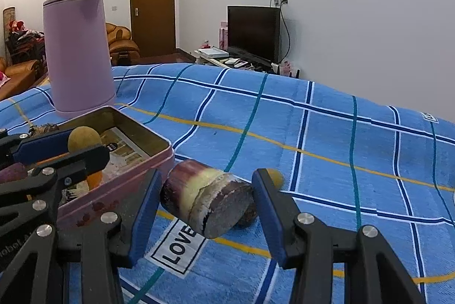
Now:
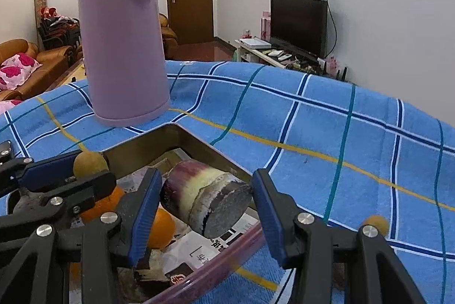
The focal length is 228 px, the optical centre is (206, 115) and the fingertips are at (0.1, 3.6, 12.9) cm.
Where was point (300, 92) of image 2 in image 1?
[217, 82]
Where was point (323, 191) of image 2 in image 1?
[227, 154]
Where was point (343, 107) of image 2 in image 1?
[254, 91]
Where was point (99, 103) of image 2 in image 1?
[59, 100]
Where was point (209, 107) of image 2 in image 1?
[145, 99]
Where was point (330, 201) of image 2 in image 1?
[232, 161]
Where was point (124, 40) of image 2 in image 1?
[77, 48]
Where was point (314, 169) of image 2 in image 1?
[222, 138]
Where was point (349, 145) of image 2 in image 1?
[257, 120]
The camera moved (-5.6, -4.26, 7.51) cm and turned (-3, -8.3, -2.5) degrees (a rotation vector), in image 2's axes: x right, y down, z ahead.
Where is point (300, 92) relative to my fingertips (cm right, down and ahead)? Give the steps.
Match in image 1: (217, 82)
Lens distortion: too large to triangulate
Estimated depth ≈ 30.5 cm
Right of the camera ≈ 13.5 cm
Down from the camera ≈ -3.3 cm
Offset = (right, down, depth) - fingertips = (13.5, -3.3, 30.5) - (0.1, 3.6, 12.9) = (13.4, -6.9, 17.6) cm
If I closed now, would that point be between the fingertips? no
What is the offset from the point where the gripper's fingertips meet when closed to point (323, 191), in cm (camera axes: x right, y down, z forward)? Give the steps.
Match in image 1: (227, 154)
Lens distortion: too large to triangulate
Estimated depth ≈ 20.3 cm
Right of the camera ≈ 12.1 cm
Down from the camera ≈ 7.8 cm
Offset = (right, down, depth) - fingertips = (12.1, 7.8, 20.3) - (0.1, 3.6, 12.9) = (12.0, 4.2, 7.4) cm
If I closed now, would that point be between the fingertips? no
